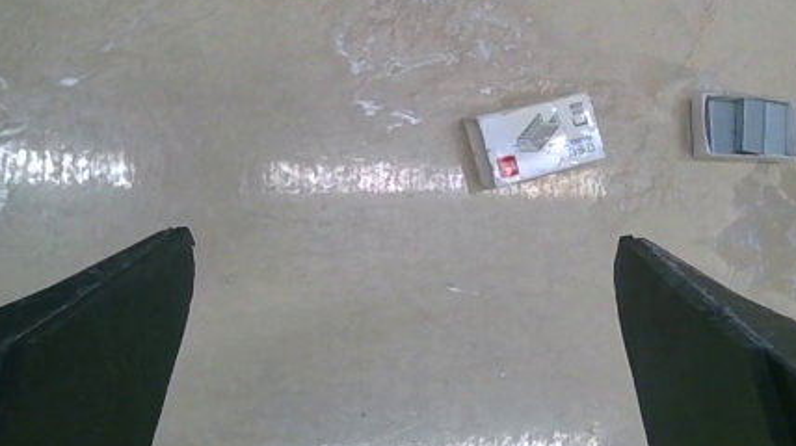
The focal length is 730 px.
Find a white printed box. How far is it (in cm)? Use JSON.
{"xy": [545, 138], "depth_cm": 30.9}
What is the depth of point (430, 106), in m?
0.31
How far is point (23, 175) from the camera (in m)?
0.26
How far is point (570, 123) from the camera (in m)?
0.31
